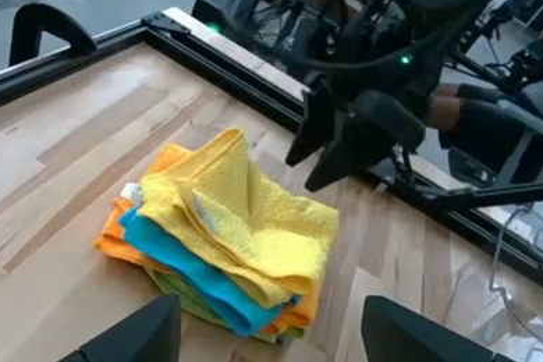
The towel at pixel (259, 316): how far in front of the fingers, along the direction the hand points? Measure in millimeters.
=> 207
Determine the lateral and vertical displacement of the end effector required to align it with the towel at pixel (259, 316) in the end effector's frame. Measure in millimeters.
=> 4 right, 117 down
